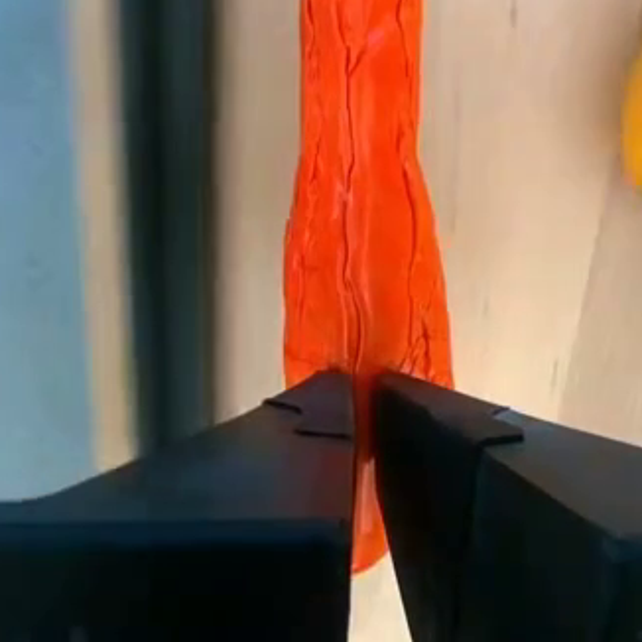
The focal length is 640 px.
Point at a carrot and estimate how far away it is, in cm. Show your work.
Pixel: (365, 278)
Edge pixels: (286, 256), (436, 245)
Span in the image = sqrt((436 - 286)**2 + (256 - 245)**2) = 150 px
Physical span ~ 2.5 cm
Distance from the camera = focal length * physical span / span in the image = 640 * 2.5 / 150 = 10.7 cm
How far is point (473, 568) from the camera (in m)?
0.07
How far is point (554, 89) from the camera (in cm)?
14.5
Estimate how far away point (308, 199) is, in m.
0.11
